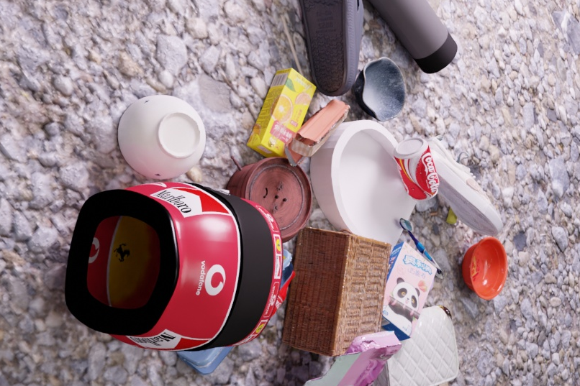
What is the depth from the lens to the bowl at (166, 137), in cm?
87.1
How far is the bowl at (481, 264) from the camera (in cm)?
137.4
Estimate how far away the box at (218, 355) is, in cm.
93.6
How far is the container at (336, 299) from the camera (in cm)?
104.7
